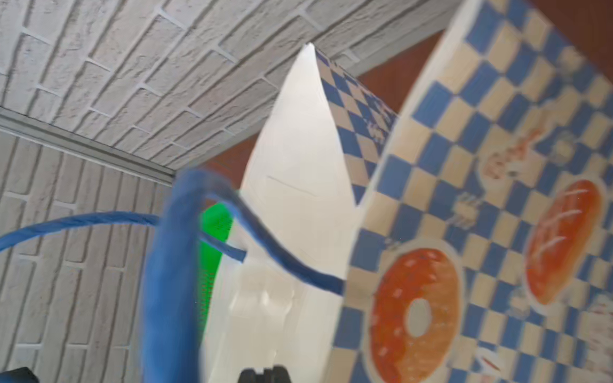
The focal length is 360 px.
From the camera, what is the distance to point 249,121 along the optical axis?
70.3cm

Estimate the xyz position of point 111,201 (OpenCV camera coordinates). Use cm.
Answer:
(-47.3, 2.3, 82.0)

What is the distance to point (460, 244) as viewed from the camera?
0.140 metres

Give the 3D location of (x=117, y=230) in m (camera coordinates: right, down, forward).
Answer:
(-0.456, 0.088, 0.815)

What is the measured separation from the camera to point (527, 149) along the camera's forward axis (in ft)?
0.469

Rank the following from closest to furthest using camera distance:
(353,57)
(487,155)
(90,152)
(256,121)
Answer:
1. (487,155)
2. (353,57)
3. (256,121)
4. (90,152)

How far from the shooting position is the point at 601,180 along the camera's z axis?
176mm

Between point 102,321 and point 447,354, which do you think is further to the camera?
point 102,321

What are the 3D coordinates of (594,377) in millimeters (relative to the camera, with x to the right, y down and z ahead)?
(145, 88, 202)

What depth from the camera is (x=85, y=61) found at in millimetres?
555

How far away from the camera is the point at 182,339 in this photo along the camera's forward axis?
0.236 feet

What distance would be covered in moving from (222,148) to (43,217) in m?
0.405

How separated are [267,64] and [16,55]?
16.40 inches

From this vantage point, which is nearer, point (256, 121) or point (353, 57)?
point (353, 57)

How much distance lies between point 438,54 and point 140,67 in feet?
1.882

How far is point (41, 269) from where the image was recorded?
694 mm

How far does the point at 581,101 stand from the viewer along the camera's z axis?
0.150 meters

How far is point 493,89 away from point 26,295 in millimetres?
859

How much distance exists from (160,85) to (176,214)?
0.598 meters

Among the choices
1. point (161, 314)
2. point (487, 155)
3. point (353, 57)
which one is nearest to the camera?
point (161, 314)

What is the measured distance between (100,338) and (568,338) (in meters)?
0.842

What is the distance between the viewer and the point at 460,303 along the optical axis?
0.482 ft
